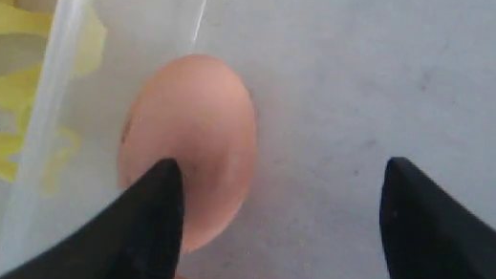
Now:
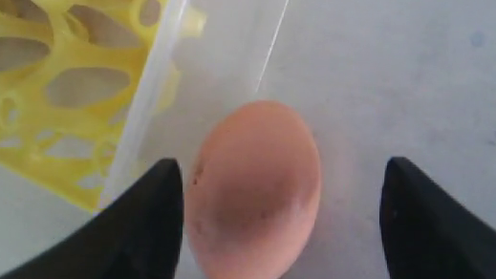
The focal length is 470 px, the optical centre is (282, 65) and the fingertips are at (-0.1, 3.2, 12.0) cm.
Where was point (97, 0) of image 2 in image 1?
out of view
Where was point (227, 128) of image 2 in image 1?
[156, 84]
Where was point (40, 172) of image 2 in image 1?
out of view
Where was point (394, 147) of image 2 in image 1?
[331, 100]
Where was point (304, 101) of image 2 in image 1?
[239, 57]
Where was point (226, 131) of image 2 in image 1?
[155, 87]
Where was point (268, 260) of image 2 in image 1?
[205, 218]
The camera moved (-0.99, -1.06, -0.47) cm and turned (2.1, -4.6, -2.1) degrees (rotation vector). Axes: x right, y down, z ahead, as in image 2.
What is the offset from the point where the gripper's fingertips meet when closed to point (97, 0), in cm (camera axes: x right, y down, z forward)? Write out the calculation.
Same point in image 1: out of view, so can't triangulate
Estimated depth ≈ 15.1 cm
Right of the camera = (x - centre x) · depth / focal length = (97 - 282) · 15.1 / 470 = -5.9 cm
Down from the camera = (y - centre y) · depth / focal length = (0 - 65) · 15.1 / 470 = -2.1 cm
Offset = (right, down, depth) - fingertips = (-5.9, -2.1, 15.1) - (-0.1, 3.2, 12.0) = (-5.8, -5.3, 3.1) cm
If I closed now, would that point be between the fingertips? no
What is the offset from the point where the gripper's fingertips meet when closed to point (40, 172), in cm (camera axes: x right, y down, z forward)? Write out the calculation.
Same point in image 1: out of view, so can't triangulate
Estimated depth ≈ 16.3 cm
Right of the camera = (x - centre x) · depth / focal length = (40 - 282) · 16.3 / 470 = -8.4 cm
Down from the camera = (y - centre y) · depth / focal length = (172 - 65) · 16.3 / 470 = 3.7 cm
Offset = (right, down, depth) - fingertips = (-8.4, 3.7, 16.3) - (-0.1, 3.2, 12.0) = (-8.3, 0.5, 4.3) cm
If I closed now, would that point be between the fingertips? no
